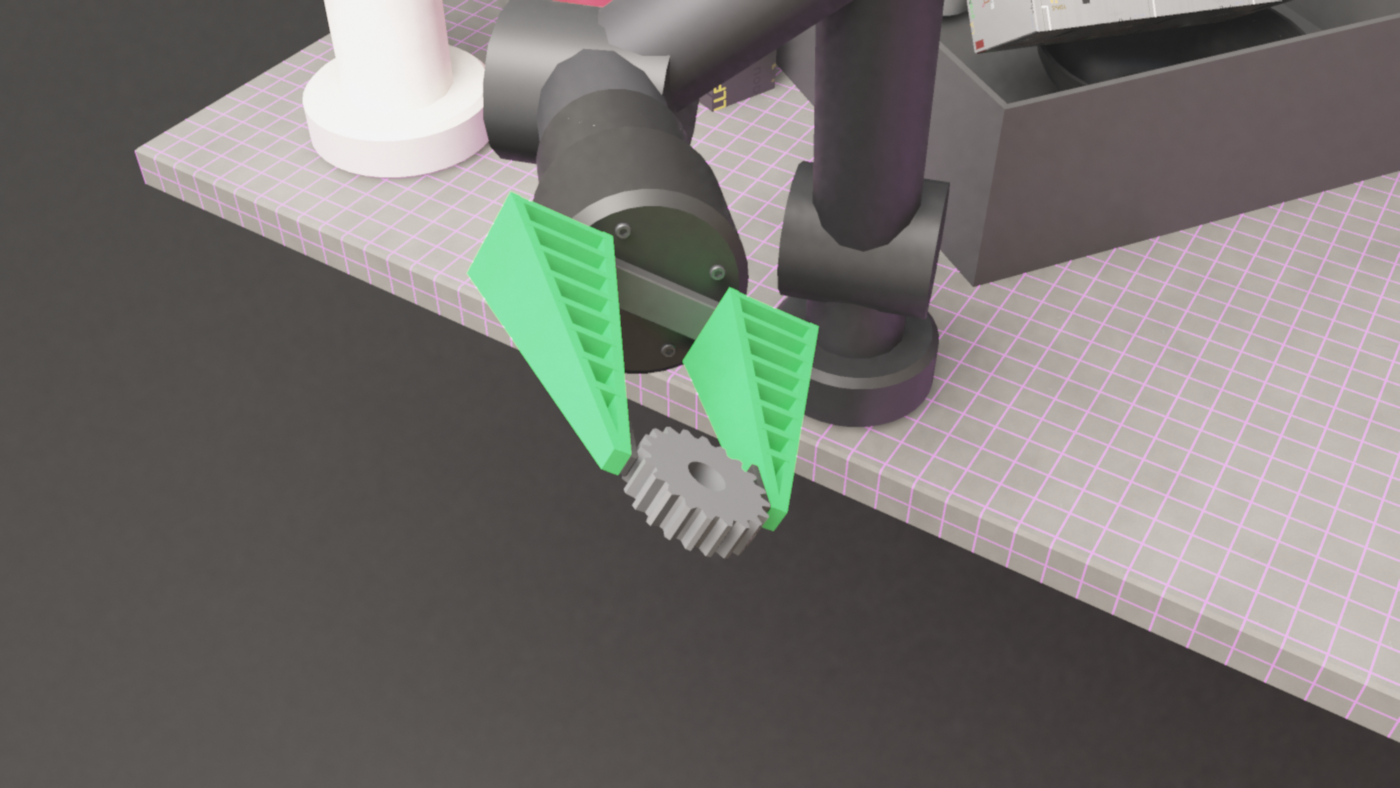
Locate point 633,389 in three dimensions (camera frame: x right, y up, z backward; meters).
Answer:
(-0.037, 0.003, -0.766)

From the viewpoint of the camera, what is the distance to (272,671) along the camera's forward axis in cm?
163.6

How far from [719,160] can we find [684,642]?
35.24 inches

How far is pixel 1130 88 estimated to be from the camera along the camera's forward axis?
74.7cm

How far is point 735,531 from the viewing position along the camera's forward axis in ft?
1.104

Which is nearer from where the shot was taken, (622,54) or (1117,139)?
(622,54)

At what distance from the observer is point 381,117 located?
871 millimetres

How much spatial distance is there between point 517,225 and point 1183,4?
2.048ft

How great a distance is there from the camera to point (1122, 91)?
746mm

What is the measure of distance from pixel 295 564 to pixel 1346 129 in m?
1.349

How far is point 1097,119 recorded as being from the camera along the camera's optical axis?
0.752 meters

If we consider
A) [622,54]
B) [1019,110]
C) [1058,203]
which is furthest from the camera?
[1058,203]

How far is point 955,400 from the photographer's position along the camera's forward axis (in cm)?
73.3

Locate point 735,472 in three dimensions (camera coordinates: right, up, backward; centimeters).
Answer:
(0.9, -2.0, -35.5)

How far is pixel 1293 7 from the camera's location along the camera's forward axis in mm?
1042

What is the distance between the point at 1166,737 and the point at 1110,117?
3.383ft

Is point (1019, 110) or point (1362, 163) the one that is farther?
point (1362, 163)

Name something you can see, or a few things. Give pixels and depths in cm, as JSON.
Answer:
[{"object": "gear", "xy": [696, 493], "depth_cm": 33.6}]
